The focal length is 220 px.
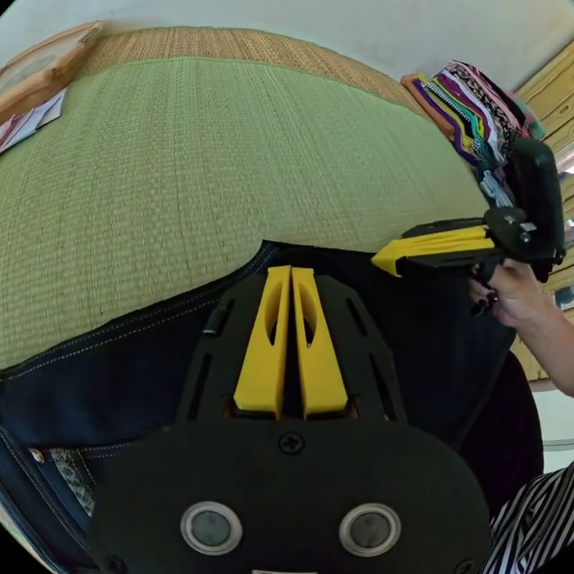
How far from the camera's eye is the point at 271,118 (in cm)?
30.5

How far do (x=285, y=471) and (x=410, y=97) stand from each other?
1234 mm

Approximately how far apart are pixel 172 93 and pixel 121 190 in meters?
0.222

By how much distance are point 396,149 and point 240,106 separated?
14.29 inches

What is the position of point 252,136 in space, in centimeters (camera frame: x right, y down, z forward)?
(-5.3, -22.1, 28.0)

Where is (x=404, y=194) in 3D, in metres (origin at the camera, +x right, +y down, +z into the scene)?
(0.229, -0.180, 0.372)

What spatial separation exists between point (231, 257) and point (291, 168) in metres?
0.162

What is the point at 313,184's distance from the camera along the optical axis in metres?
0.292

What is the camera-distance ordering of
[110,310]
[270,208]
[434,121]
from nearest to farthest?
[110,310] < [270,208] < [434,121]

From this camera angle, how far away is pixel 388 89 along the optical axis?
58.9cm

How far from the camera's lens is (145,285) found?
189 mm

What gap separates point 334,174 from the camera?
31.5cm

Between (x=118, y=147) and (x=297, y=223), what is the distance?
10.63 inches

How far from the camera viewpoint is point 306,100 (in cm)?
35.5

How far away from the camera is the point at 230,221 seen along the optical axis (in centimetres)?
23.6

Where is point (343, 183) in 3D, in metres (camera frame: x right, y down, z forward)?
(0.087, -0.162, 0.316)

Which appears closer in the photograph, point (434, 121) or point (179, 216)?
point (179, 216)

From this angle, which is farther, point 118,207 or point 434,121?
point 434,121

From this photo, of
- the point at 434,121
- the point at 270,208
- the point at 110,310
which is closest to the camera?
the point at 110,310

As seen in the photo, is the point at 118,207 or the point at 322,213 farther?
the point at 322,213

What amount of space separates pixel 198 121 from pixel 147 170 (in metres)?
0.119

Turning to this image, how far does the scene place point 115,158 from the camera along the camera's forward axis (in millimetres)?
205

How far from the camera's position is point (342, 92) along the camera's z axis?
424 mm
